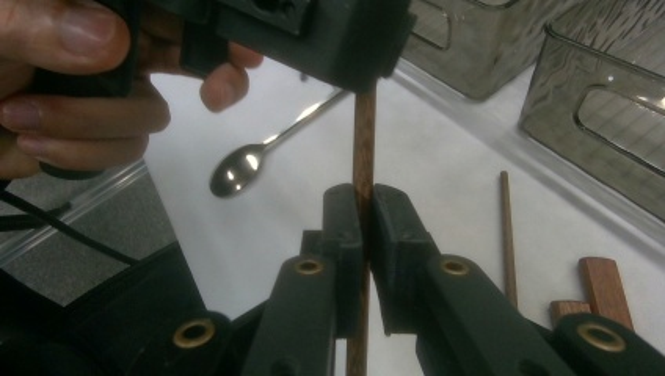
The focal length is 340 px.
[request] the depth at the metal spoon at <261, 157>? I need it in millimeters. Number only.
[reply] 273
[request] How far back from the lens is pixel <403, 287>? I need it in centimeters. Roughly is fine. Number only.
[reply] 7
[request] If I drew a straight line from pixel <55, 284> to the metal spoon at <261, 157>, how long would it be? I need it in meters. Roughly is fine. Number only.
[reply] 1.15
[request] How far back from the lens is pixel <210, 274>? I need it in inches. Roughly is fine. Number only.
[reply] 9
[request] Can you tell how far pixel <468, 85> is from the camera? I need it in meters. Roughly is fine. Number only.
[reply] 0.25
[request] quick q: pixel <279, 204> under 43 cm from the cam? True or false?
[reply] true
